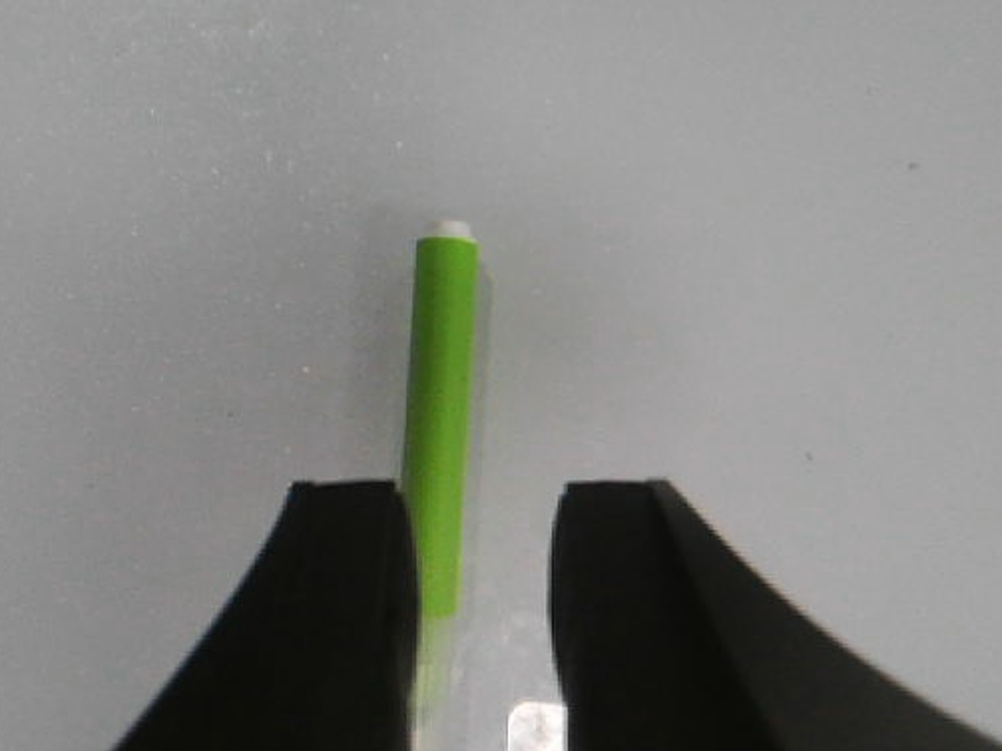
Q1. Edge to edge, how wide is the green marker at pixel 441,351 in centimeters? Answer in JSON.
A1. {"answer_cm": 1.5}

Q2. Whats the length of the green marker at pixel 441,351
(Unit: centimeters) Answer in JSON.
A2. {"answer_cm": 9.8}

